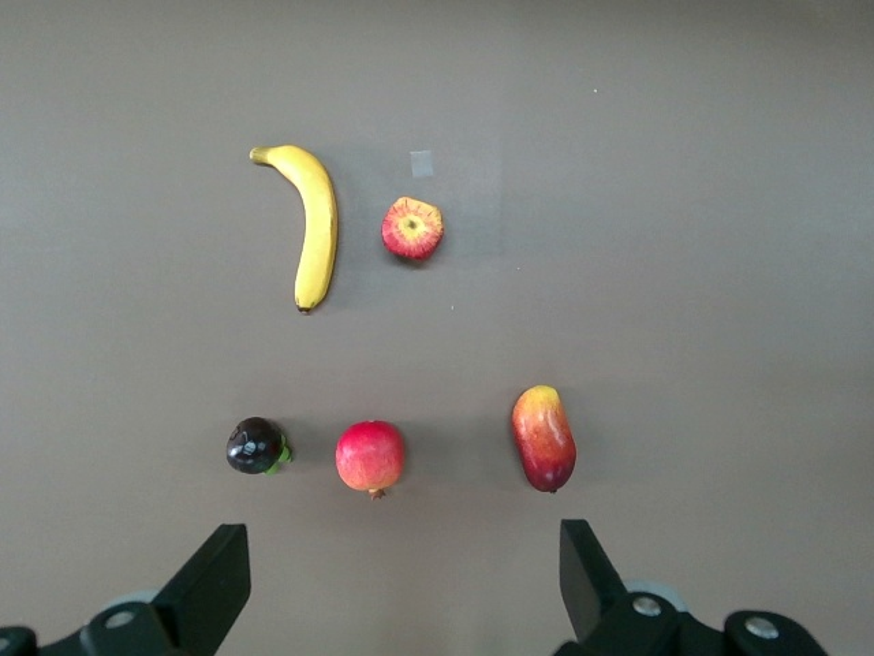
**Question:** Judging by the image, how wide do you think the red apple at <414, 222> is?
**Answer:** Approximately 0.063 m

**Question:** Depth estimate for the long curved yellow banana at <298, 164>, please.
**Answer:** Approximately 0.579 m

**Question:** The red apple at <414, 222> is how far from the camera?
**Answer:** Approximately 0.554 m

